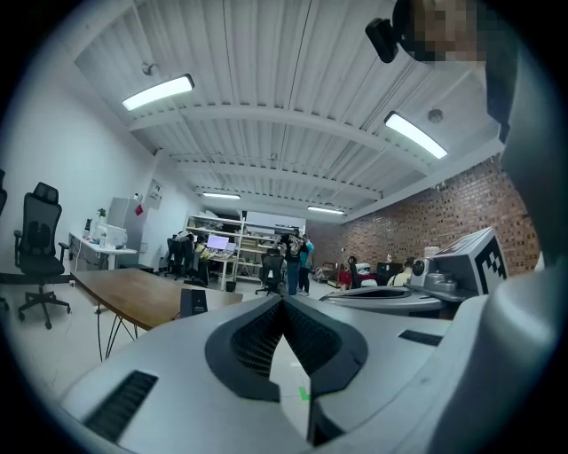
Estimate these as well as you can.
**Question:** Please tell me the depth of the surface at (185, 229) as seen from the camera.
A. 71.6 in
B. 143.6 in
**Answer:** B

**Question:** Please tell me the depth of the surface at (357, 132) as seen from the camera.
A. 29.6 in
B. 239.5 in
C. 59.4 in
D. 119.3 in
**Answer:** C

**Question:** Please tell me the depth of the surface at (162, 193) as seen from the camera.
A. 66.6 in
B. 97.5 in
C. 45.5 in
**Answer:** B

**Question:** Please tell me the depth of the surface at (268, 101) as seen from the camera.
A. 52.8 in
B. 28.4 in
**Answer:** A

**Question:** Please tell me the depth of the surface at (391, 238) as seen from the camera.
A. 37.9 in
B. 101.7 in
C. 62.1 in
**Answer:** B

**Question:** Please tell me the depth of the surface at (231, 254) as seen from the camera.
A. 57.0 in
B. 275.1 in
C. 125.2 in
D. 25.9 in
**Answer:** C

